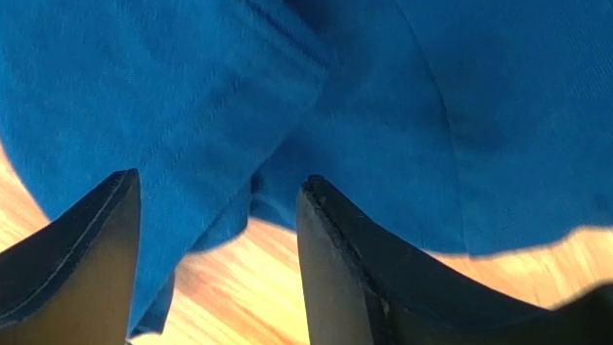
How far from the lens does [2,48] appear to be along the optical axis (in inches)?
6.25

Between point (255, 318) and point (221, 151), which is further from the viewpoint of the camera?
point (255, 318)

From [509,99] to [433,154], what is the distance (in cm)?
2.6

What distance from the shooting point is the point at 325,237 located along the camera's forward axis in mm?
107

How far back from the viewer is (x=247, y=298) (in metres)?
0.25

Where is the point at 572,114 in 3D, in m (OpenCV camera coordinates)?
(0.065, -0.015, 0.167)

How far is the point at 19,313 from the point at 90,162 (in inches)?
5.03

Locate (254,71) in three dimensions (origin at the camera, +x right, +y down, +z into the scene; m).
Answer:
(-0.014, -0.026, 0.159)

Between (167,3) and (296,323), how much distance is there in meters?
0.16

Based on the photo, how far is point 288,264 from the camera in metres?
0.23

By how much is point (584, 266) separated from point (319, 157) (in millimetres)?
93

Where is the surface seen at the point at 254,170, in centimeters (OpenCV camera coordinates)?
(-1.6, -0.1, 18.6)

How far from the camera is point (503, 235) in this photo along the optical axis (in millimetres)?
204

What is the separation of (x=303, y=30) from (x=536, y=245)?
10.6 centimetres

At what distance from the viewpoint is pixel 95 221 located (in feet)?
0.35

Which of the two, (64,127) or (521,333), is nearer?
(521,333)

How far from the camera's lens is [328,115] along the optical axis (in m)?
0.17

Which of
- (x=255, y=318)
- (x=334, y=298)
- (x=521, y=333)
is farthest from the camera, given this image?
(x=255, y=318)

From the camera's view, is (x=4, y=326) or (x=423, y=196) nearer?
(x=4, y=326)

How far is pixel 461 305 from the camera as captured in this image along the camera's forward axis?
75mm

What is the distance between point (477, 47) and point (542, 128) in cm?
3.2

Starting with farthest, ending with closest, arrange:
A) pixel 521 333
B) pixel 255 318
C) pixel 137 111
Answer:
pixel 255 318
pixel 137 111
pixel 521 333

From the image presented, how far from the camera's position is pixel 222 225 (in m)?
0.21
